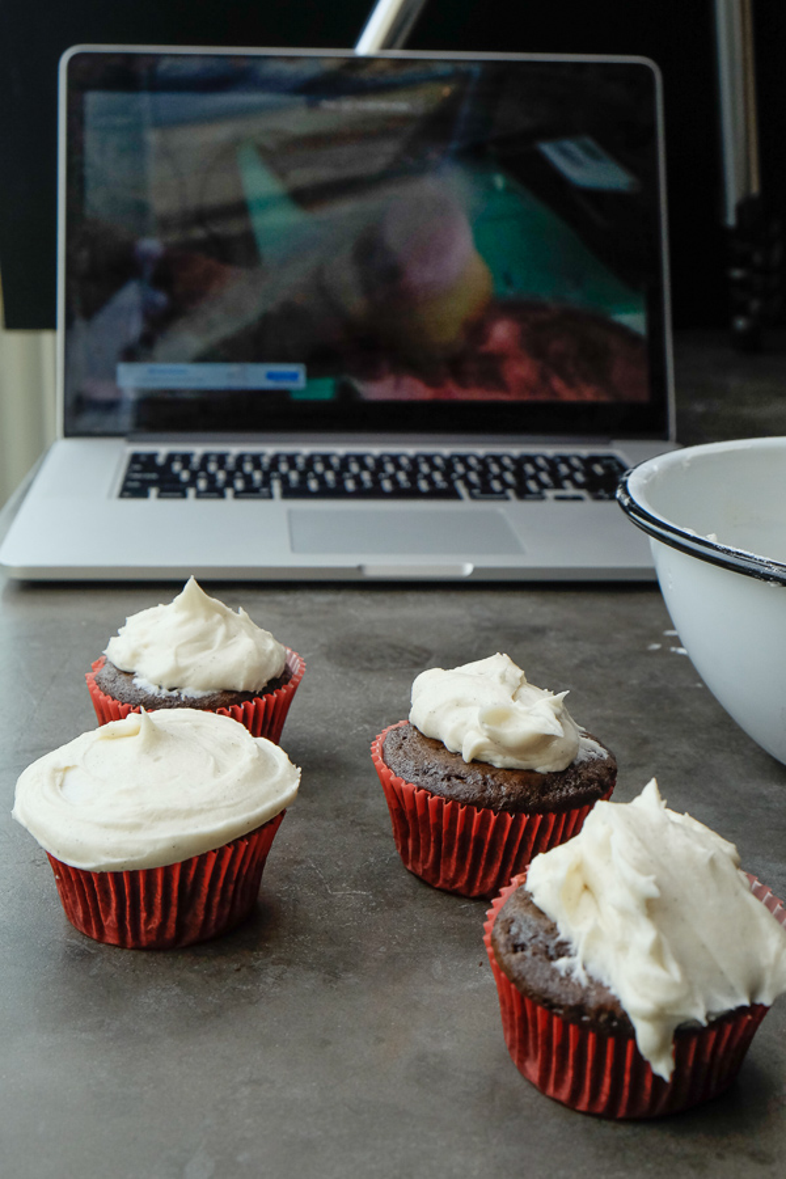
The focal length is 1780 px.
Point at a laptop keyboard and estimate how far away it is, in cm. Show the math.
Position in the image: (371, 477)
Edge pixels: (123, 477), (622, 473)
Span in the image = √((622 - 123)² + (477 - 473)²) = 499 px
Actual span ≈ 25.5 cm
Distance from the camera = focal length · actual span / span in the image = 1780 · 25.5 / 499 = 91.0 cm
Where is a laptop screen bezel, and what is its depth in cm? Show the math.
Position in the image: (377, 413)
Edge pixels: (63, 266), (671, 371)
Span in the image = √((671 - 63)² + (371 - 266)²) = 617 px
Actual span ≈ 33.5 cm
Distance from the camera = focal length · actual span / span in the image = 1780 · 33.5 / 617 = 96.6 cm
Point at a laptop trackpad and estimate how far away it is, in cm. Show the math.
Position in the image: (401, 532)
Edge pixels: (291, 529), (514, 535)
Span in the image = √((514 - 291)² + (535 - 529)²) = 223 px
Actual span ≈ 10.7 cm
Distance from the camera = focal length · actual span / span in the image = 1780 · 10.7 / 223 = 85.4 cm
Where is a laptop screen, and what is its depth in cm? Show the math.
Position in the image: (359, 243)
Edge pixels: (66, 237), (658, 248)
Span in the image = √((658 - 66)² + (248 - 237)²) = 592 px
Actual span ≈ 32.4 cm
Distance from the camera = focal length · actual span / span in the image = 1780 · 32.4 / 592 = 97.4 cm
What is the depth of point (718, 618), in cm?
64.2
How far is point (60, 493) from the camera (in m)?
0.876
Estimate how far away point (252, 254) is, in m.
0.969
